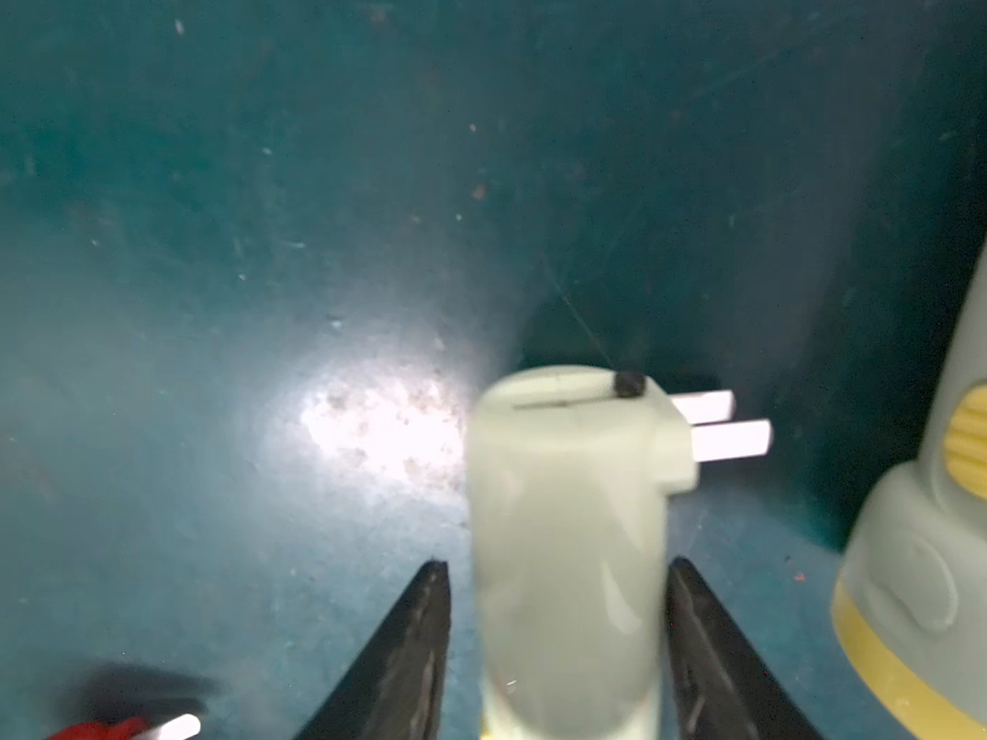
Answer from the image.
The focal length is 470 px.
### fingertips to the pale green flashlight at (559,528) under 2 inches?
yep

